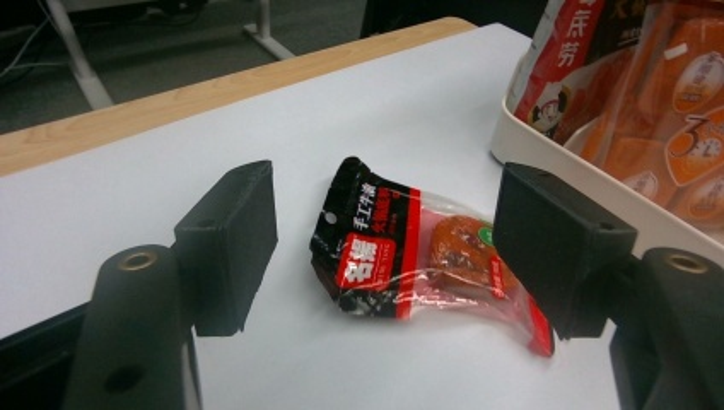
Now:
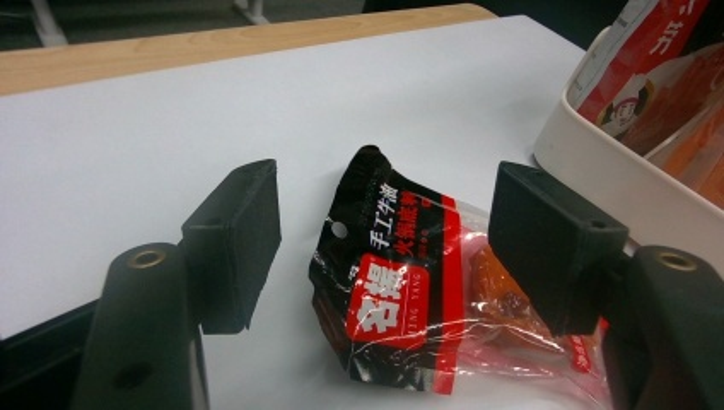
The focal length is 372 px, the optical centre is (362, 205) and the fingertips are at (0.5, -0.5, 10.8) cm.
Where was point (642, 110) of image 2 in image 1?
[565, 108]
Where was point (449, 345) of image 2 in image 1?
[406, 287]
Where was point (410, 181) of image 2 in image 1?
[385, 180]
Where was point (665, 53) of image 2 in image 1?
[571, 65]
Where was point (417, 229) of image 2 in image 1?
[389, 214]
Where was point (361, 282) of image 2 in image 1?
[346, 251]
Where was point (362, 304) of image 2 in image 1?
[348, 266]
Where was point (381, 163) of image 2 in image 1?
[362, 168]
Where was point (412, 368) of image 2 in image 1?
[380, 303]
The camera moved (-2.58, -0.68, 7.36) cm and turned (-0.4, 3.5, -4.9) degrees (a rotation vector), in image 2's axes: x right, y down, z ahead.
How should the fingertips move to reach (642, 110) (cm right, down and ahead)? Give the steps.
Match in image 1: (565, 108)
Lens distortion: small
Corrected for the turn = (565, 108) rotated by (0.4, -3.5, 4.9) degrees = (544, 125)
Disparity in x = 544 - 642 = -98 px
Pixels from centre = 544 - 362 = 182 px
Depth = (focal length * move right - pixels from centre * move ahead) / disparity = (372 * (-2.58) - 182 * 7.36) / (-98) = (-959.76 - 1339.52) / (-98) = -2299.28 / (-98) = 23.5 cm
Right of the camera: about 18.0 cm
Down from the camera: about -6.1 cm
Offset = (right, down, depth) - fingertips = (18.0, -6.1, 23.5) - (0.5, -0.5, 10.8) = (17.5, -5.6, 12.7) cm
Between the fingers? no
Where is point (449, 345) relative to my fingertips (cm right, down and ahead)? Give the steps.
Match in image 1: (406, 287)
Lens distortion: small
Corrected for the turn = (406, 287) rotated by (0.4, -3.5, 4.9) degrees = (376, 286)
Disparity in x = 376 - 449 = -73 px
Pixels from centre = 376 - 362 = 14 px
Depth = (focal length * move right - pixels from centre * move ahead) / disparity = (372 * (-2.58) - 14 * 7.36) / (-73) = (-959.76 - 103.04) / (-73) = -1062.8 / (-73) = 14.6 cm
Right of the camera = (x - centre x) * depth / focal length = (449 - 362) * 14.6 / 372 = 3.4 cm
Down from the camera = (y - centre y) * depth / focal length = (345 - 205) * 14.6 / 372 = 5.5 cm
Offset = (right, down, depth) - fingertips = (3.4, 5.5, 14.6) - (0.5, -0.5, 10.8) = (2.9, 6.0, 3.8) cm
Between the fingers? no
